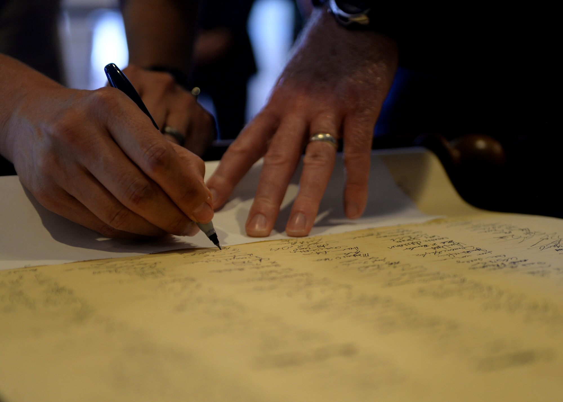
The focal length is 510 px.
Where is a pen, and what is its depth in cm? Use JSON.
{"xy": [134, 96], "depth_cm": 29.9}
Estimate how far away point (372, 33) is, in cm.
40.0
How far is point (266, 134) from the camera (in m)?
0.382
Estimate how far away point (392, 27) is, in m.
0.406
